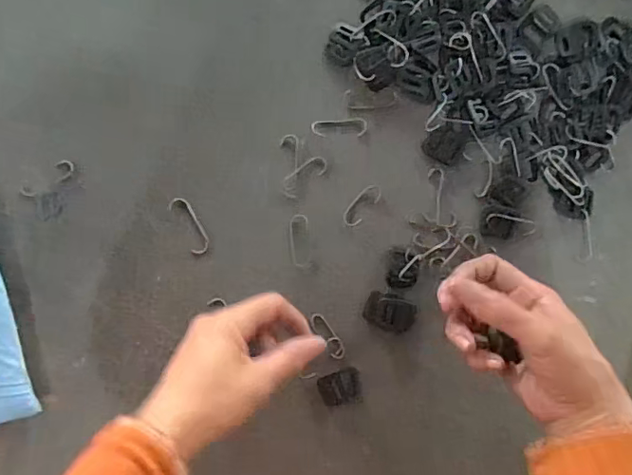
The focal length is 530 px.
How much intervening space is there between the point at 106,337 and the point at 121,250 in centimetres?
6.8

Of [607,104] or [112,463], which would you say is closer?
[112,463]

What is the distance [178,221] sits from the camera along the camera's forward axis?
417mm

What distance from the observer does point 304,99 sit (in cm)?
42.4

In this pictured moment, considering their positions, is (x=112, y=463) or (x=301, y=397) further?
(x=301, y=397)

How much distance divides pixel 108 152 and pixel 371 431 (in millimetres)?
306

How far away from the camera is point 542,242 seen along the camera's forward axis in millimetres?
441

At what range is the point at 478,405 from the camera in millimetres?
423

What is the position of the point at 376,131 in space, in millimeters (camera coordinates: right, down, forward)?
(49, -86, 430)

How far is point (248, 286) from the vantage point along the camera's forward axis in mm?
418

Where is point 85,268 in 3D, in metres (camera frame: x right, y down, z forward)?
(-0.177, 0.024, 0.405)

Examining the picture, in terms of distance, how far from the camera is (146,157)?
0.415m

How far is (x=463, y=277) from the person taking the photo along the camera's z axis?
329 mm

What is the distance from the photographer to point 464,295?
32.1 cm

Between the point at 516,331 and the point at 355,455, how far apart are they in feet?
0.623

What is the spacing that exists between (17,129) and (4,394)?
199mm

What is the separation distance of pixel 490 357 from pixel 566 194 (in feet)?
0.562

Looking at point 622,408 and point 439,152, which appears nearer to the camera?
point 622,408

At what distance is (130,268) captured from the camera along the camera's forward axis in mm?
410

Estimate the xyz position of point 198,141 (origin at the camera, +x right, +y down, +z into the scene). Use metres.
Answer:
(-0.093, -0.076, 0.418)

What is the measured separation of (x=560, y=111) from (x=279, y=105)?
0.764ft
